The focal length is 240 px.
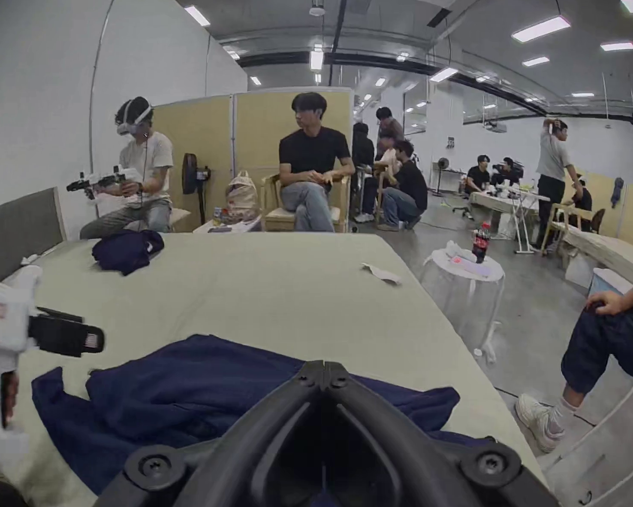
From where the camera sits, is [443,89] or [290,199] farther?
[443,89]

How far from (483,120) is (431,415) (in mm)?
9412

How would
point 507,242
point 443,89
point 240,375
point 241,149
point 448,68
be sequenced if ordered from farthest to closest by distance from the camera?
point 443,89
point 448,68
point 507,242
point 241,149
point 240,375

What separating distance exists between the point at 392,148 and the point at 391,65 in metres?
4.524

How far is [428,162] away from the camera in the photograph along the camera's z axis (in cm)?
681.7

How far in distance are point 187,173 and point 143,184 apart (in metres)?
0.577

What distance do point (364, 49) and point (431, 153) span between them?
147.44 inches

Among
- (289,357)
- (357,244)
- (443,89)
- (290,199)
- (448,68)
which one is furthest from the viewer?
(443,89)

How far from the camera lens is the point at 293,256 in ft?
2.715

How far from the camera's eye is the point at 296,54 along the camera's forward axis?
522.6 cm

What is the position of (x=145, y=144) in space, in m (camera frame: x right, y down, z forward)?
(-1.100, -0.707, 1.221)

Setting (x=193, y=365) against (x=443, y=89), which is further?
(x=443, y=89)

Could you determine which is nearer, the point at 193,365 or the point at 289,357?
the point at 193,365

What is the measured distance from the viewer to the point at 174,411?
23.8cm

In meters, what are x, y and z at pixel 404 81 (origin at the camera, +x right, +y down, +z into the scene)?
(2.694, -5.394, 6.095)

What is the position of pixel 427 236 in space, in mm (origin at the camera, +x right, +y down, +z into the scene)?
(1340, -209, 2746)

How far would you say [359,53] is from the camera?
5.164 metres

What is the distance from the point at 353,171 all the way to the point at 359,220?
5.063 ft

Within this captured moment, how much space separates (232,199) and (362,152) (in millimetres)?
1558

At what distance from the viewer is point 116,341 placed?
37.9 centimetres

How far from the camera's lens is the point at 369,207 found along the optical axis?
326.0cm

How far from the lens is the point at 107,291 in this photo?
552 millimetres

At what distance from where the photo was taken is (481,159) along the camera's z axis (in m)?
3.574
